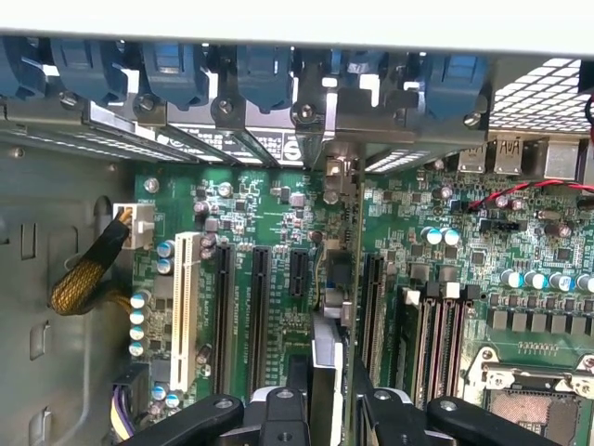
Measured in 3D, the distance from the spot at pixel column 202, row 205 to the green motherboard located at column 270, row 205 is 37 mm.
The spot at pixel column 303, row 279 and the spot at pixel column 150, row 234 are 88 mm apart.
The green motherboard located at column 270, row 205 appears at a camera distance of 203 mm.
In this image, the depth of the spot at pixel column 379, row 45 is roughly 49 mm.
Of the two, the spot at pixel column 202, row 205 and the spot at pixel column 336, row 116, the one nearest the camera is the spot at pixel column 336, row 116.
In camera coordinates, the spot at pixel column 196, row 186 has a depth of 204 mm.
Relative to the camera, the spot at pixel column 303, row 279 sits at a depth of 199 mm.
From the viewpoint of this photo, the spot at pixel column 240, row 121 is 94 mm away.
